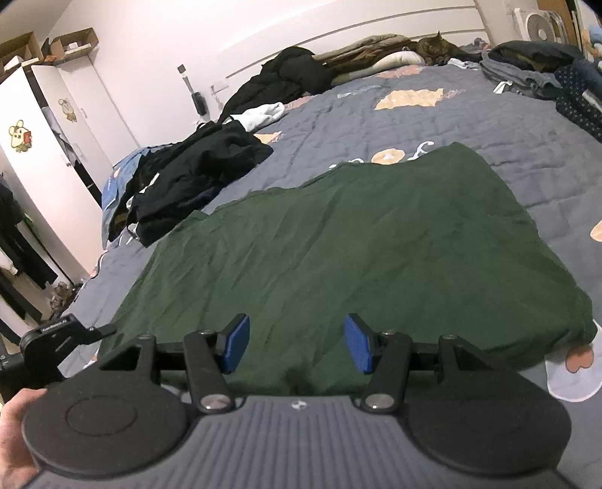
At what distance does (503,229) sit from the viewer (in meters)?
0.190

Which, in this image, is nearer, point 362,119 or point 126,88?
point 362,119

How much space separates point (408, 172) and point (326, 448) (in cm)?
31.2

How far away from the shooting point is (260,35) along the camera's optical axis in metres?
1.367

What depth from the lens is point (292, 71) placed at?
1199 millimetres

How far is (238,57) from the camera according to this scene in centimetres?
149.7

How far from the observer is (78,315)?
48.8 centimetres

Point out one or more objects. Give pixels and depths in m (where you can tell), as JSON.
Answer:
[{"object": "grey quilt", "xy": [470, 124], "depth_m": 0.410}, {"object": "white wardrobe", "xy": [41, 150]}, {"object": "green garment", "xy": [338, 240], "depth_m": 0.275}]

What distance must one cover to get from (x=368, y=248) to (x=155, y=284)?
0.307 m

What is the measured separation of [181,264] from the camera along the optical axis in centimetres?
38.7

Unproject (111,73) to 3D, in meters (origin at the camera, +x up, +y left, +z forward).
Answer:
(1.563, 1.612, 1.650)

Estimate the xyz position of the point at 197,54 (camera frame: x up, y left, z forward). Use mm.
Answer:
(1418, 711, 1542)

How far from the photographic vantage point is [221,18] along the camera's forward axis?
4.376 feet

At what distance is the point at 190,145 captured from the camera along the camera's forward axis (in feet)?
2.159

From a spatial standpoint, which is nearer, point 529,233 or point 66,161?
point 529,233

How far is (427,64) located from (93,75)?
8.502 feet

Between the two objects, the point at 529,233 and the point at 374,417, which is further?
the point at 529,233

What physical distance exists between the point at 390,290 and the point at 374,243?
0.172 feet
